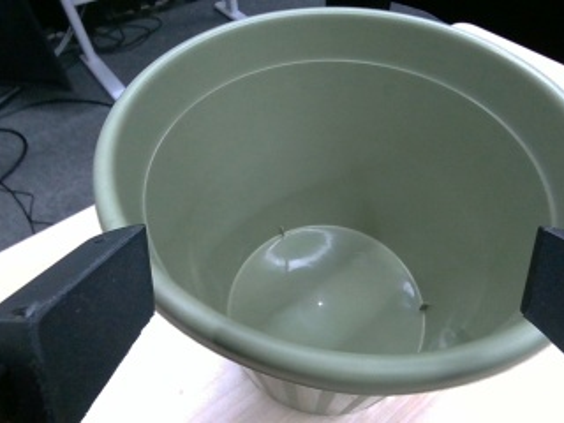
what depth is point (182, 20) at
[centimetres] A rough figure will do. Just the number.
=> 198
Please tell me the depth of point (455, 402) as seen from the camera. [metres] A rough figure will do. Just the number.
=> 0.27
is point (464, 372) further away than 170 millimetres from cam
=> No.
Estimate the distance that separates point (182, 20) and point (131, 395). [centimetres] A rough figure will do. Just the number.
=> 206
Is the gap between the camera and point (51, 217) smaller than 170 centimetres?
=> Yes.
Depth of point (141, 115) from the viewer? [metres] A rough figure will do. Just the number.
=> 0.19
